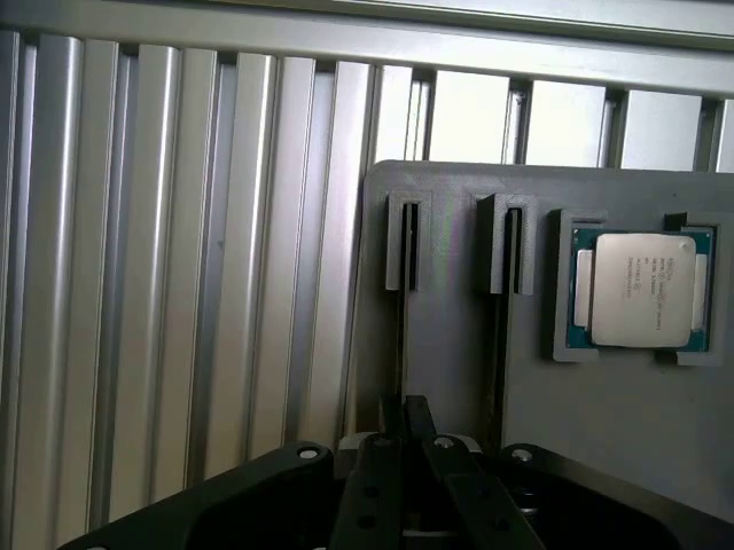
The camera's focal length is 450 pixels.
Q: Measure the straight-line distance from the slotted holder at (407, 243) to the thin dark strip at (400, 345).
A: 4.0 cm.
Q: Where along the depth axis is the thin dark strip at (400, 345), counting from the camera?
A: 17.4 cm.
Q: Tell me how wide the processor chip at (637, 292) is.
A: 4.1 cm.
